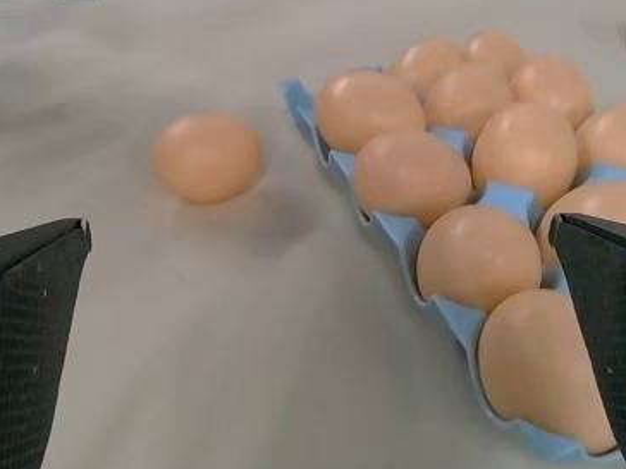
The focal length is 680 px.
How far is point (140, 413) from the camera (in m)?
0.22
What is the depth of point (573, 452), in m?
0.19
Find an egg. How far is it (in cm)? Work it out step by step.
Location: (477, 255)
Opposite edges: (421, 245), (541, 269)
Apparent size = sqrt((541 - 421)**2 + (269 - 245)**2) = 122 px
Physical size ~ 4.0 cm
Distance from the camera = focal length * physical size / apparent size = 680 * 4.0 / 122 = 22.3 cm
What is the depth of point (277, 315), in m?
0.26
